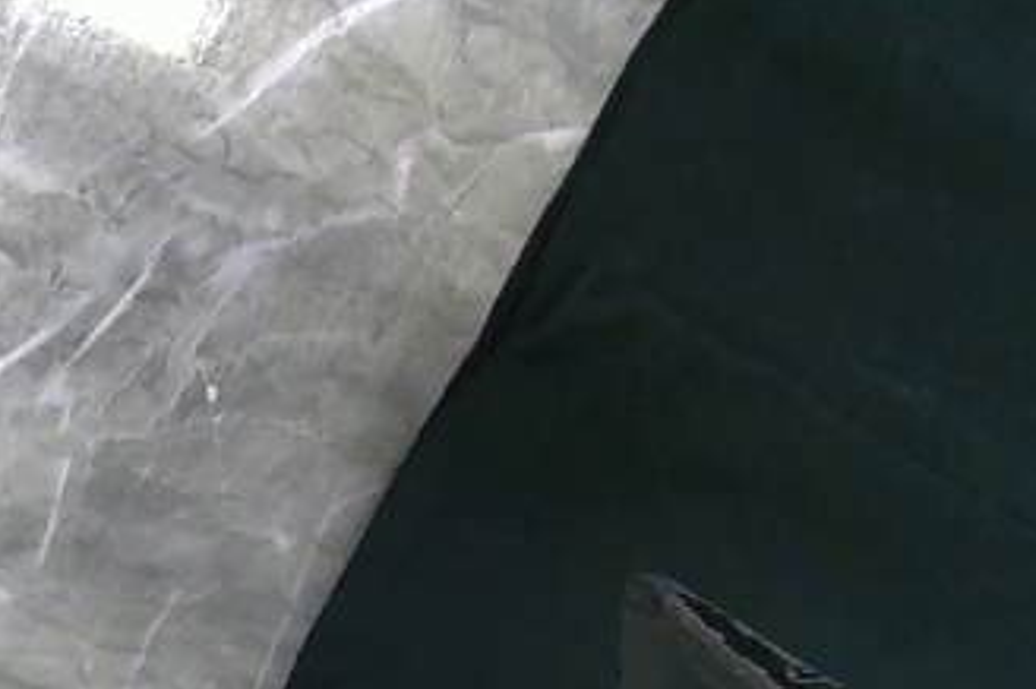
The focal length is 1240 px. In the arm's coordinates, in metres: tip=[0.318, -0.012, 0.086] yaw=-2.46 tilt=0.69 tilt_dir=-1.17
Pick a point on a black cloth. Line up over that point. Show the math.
Black cloth: pixel (920, 333)
Going straight down, the gripper lands at: (218, 456)
Error right in the image ≈ 0.135 m
Error up in the image ≈ 0.020 m
Image right, in the arm's axes = (cos(yaw), sin(yaw)) = (cos(-2.46), sin(-2.46)) = (-0.777, -0.630)
Image up, in the arm's axes = (-sin(yaw), cos(yaw)) = (0.630, -0.777)
Move = error right * image right + error up * image up = 0.135 * (-0.777, -0.630) + 0.020 * (0.630, -0.777) = (-0.092, -0.101) m
Target = tip + move = (0.318, -0.012) + (-0.092, -0.101) = (0.226, -0.113) m
Length of the move = sqrt((-0.092)^2 + (-0.101)^2) = 0.137 m
Lined up before the move (within 0.02 m)? 0.137 >= 0.02, so no
